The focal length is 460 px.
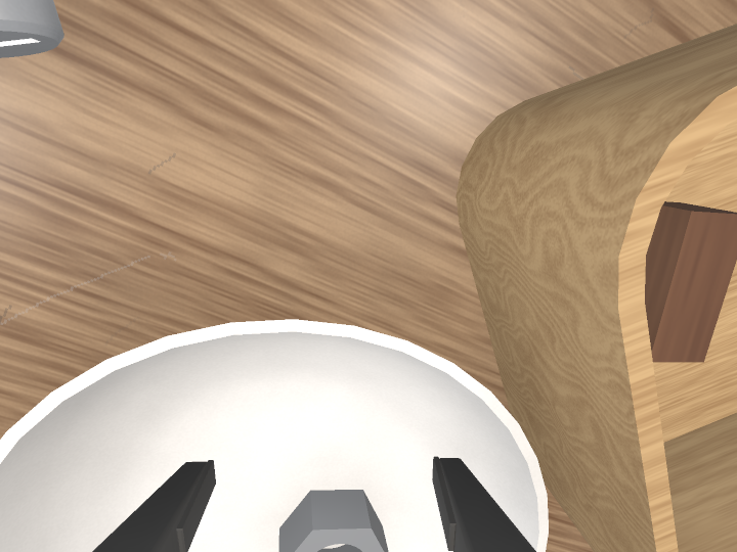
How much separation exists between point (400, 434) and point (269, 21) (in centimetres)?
13.0

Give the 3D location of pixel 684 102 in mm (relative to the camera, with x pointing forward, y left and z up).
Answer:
(70, -48, 27)

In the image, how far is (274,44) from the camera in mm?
119

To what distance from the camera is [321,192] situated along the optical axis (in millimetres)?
132

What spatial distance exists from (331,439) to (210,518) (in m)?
0.05

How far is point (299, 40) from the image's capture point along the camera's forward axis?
0.392 ft

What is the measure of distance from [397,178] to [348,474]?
0.10 meters

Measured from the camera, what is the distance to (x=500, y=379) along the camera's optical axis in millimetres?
162

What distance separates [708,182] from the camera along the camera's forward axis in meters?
0.15

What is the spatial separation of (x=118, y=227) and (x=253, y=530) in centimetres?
11.1

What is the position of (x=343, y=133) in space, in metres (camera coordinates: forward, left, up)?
(0.128, 0.007, 0.040)

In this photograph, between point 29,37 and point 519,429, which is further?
point 519,429

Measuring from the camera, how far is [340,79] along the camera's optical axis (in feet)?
0.41

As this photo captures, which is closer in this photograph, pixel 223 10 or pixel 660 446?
pixel 660 446

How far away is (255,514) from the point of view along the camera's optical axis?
15.7 cm

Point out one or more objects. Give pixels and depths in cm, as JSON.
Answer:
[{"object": "bowl", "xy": [262, 439], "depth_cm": 14.8}, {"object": "block", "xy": [688, 278], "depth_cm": 12.9}, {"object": "nut", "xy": [333, 523], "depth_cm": 14.4}]

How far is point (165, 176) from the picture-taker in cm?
12.4

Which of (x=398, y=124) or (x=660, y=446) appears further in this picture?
(x=398, y=124)
